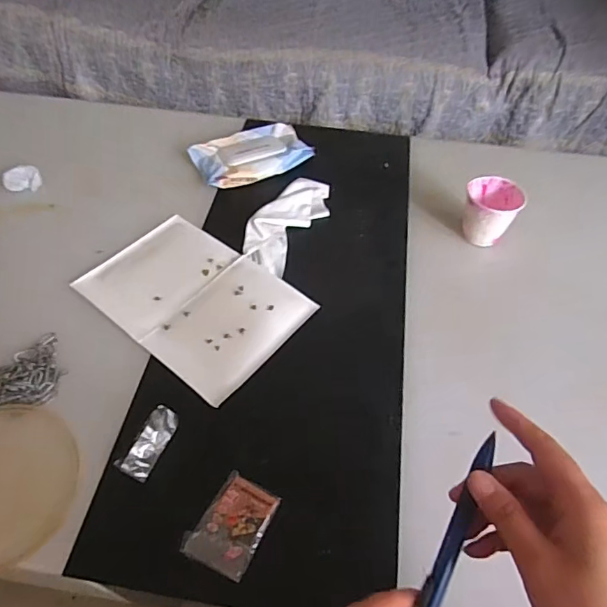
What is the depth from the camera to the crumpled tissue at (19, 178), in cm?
68.2
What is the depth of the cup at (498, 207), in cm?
63.9
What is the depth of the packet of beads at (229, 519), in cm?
43.0
